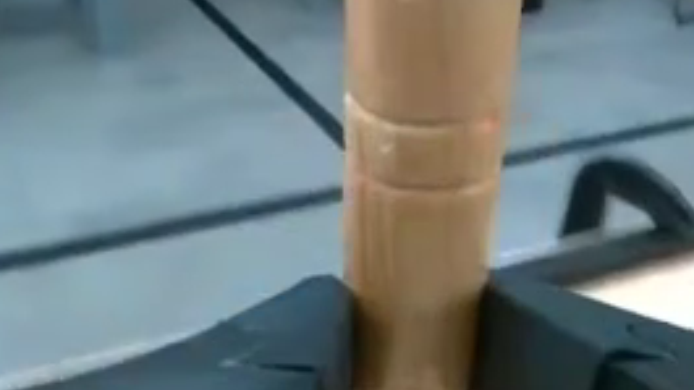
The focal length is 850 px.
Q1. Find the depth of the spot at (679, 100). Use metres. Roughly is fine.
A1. About 2.9 m from the camera.

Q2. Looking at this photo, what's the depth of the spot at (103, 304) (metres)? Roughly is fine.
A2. Close to 1.8 m.

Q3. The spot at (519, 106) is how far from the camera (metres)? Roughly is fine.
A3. 2.8 m from the camera.

